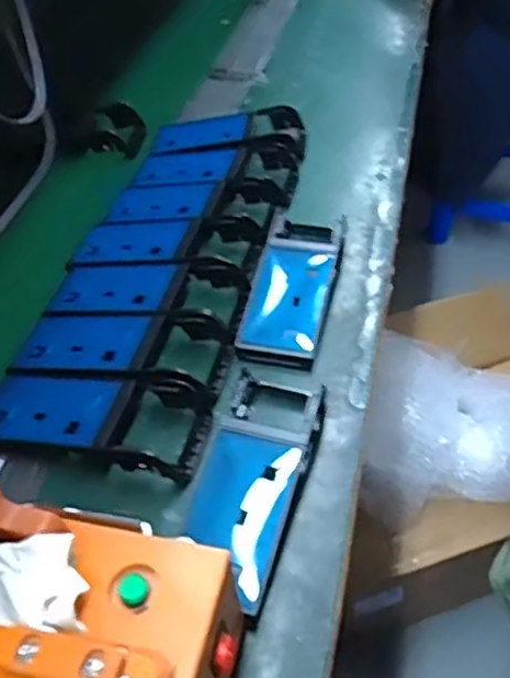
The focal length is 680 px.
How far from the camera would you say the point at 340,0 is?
1.323m

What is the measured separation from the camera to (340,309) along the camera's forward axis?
0.716m

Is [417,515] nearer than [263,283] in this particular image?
No

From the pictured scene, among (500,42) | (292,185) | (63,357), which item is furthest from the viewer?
(500,42)

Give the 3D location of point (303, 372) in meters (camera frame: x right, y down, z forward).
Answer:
(0.047, 0.033, 0.664)

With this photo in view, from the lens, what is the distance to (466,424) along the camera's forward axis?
3.703ft

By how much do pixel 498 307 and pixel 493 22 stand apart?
0.777 meters

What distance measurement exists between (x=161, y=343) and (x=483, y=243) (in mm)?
1437

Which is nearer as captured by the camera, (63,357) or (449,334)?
(63,357)

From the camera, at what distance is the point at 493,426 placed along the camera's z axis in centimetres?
111.8

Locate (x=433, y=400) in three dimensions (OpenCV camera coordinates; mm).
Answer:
(281, 96, 1068)

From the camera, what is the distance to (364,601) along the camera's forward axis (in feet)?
3.384

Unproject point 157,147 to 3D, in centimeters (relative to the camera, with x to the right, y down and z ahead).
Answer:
(-13.6, -26.7, 94.2)

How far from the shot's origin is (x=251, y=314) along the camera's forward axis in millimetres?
702

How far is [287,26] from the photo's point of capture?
4.094 feet

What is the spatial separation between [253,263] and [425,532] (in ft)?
1.755

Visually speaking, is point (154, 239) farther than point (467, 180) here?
No

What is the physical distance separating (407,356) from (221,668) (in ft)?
2.518

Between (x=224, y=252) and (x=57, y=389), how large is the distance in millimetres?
262

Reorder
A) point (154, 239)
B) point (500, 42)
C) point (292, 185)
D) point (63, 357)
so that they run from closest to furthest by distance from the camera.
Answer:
point (63, 357) → point (154, 239) → point (292, 185) → point (500, 42)

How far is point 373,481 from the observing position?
104.8cm

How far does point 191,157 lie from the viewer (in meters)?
0.897

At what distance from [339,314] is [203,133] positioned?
0.385m
